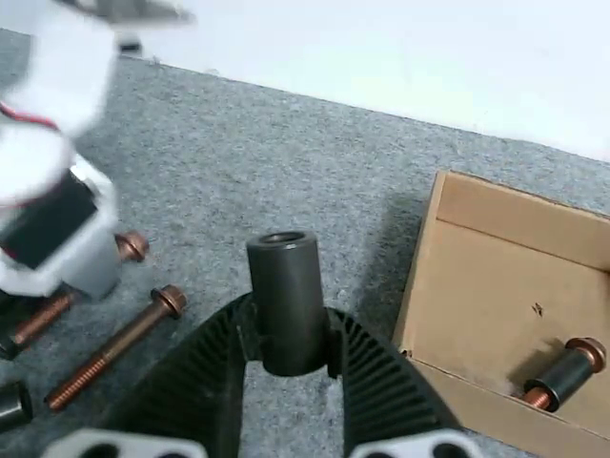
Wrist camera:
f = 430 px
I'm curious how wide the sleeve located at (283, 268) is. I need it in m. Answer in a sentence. Measured across, the sleeve located at (283, 268) comes to 0.017 m.
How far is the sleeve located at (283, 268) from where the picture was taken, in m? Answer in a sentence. Along the camera's viewing axis, the sleeve located at (283, 268) is 0.103 m out.
